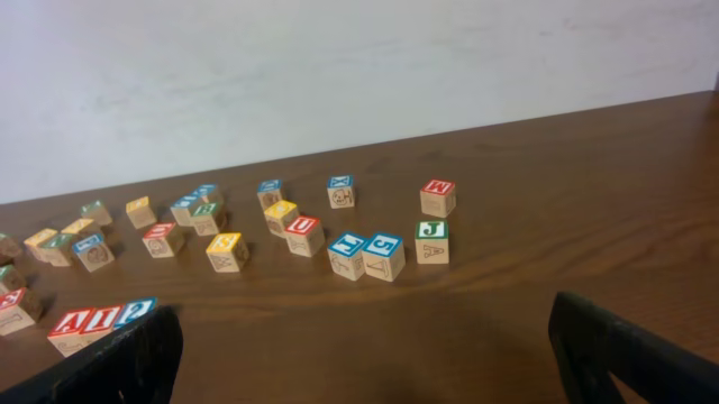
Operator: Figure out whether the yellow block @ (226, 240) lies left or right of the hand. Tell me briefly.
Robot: Relative to my fingers, the yellow block @ (226, 240) is on my left.
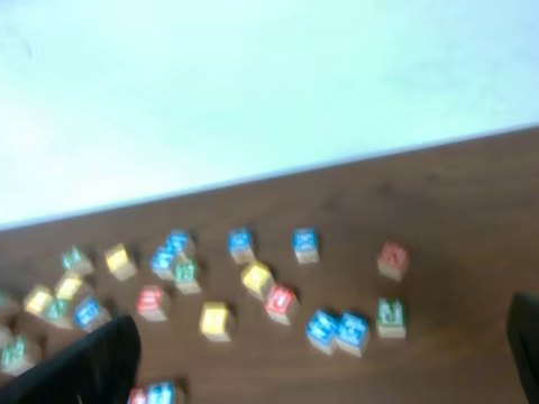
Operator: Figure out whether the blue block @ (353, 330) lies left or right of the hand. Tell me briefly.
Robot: Relative to my fingers, the blue block @ (353, 330) is on my right.
